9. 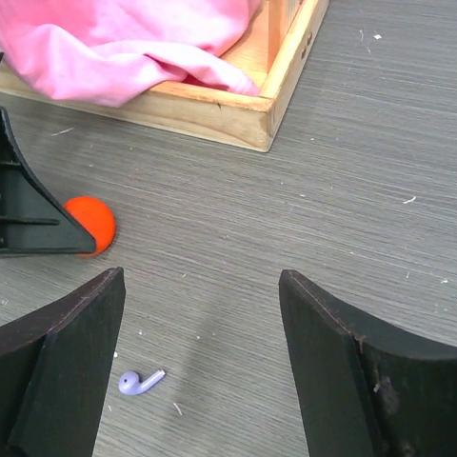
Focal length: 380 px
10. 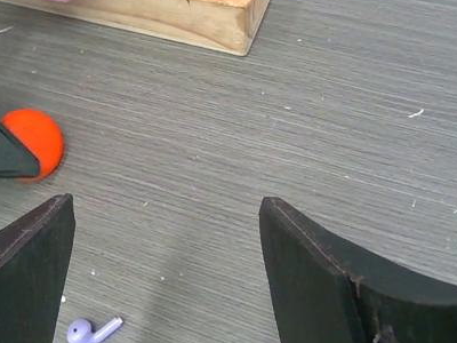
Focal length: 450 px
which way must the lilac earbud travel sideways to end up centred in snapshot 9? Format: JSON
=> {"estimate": "right"}
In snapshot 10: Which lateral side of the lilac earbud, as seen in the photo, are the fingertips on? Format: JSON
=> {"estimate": "right"}
